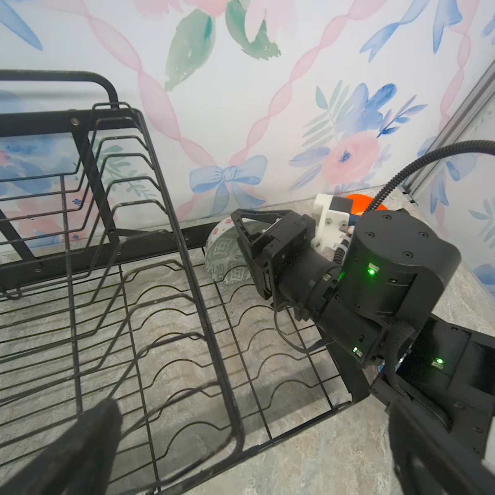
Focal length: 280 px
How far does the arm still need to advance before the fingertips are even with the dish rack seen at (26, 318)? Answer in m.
roughly 0.222 meters
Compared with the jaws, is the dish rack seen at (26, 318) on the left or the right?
left
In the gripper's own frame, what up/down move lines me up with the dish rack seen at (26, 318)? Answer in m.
0.137 meters down
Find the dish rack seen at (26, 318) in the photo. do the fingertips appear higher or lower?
lower
